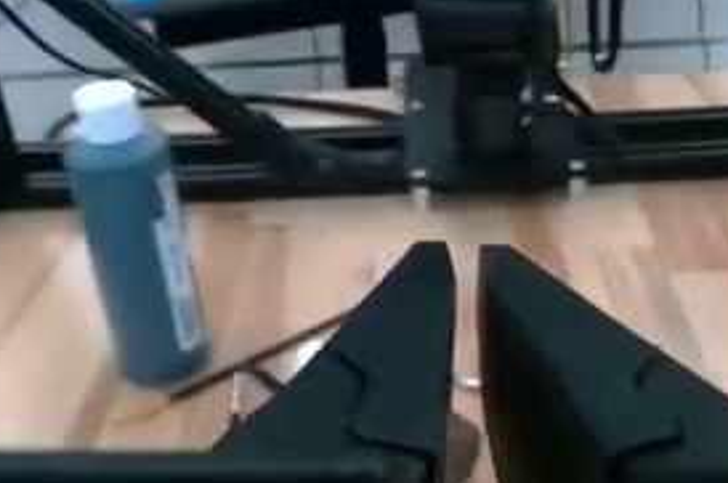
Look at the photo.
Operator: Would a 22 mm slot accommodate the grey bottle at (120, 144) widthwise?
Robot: No
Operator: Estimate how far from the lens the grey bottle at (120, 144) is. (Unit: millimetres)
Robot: Approximately 402 mm
